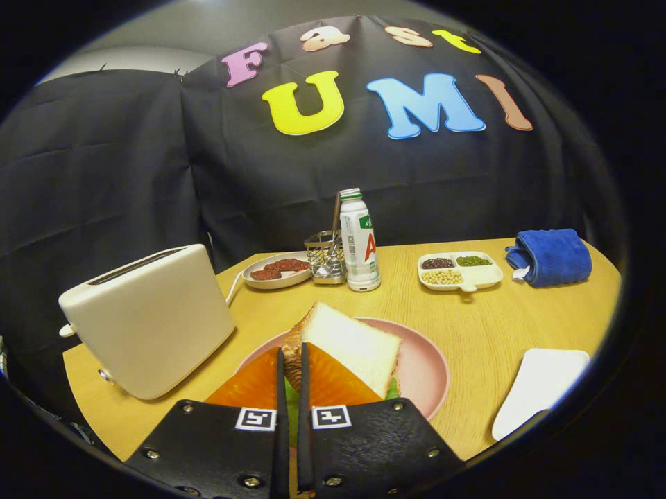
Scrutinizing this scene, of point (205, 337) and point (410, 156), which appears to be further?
point (410, 156)

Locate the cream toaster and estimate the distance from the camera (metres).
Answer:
[150,322], 0.167 metres

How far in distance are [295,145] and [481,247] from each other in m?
0.676

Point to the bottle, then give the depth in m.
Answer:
[359, 242], 0.378 m

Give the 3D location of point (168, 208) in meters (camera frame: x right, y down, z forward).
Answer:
(-0.646, -0.198, 0.699)

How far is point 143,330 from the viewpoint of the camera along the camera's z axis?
157mm

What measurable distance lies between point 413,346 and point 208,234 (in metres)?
0.965

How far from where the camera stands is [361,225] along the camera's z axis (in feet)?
1.218

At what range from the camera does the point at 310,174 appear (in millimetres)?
698

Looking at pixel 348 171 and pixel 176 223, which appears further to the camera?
pixel 176 223

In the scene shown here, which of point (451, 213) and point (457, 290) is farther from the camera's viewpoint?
point (451, 213)

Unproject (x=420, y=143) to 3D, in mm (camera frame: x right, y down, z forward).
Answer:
(283, -367, 575)

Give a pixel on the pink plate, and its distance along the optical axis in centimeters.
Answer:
[424,371], 16.8 centimeters

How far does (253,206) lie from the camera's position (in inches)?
30.85

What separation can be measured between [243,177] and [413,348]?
81.8 centimetres

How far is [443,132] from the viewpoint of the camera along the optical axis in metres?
0.533

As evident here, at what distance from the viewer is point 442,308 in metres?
0.288

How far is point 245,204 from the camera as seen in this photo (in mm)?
787

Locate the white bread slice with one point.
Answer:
(354, 343)

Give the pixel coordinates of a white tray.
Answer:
(538,398)

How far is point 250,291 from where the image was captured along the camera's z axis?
47.8 cm

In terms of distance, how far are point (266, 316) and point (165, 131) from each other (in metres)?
0.982

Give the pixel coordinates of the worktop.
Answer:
(497, 326)
